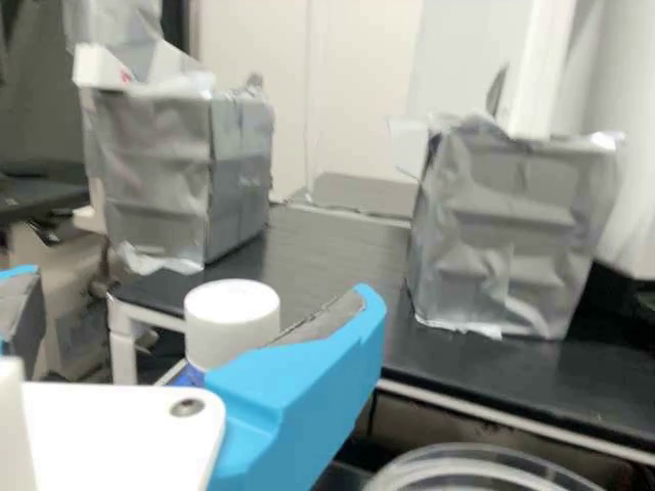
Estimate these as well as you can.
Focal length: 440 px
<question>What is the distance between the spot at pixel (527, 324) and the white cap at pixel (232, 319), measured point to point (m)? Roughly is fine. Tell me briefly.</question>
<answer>They're about 0.17 m apart.</answer>
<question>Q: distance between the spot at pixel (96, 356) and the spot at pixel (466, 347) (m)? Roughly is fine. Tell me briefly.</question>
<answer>About 0.34 m.</answer>
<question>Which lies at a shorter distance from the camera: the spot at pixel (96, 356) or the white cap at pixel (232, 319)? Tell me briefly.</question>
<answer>It's the white cap at pixel (232, 319).</answer>
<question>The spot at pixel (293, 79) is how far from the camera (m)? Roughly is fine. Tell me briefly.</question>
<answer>About 1.13 m.</answer>
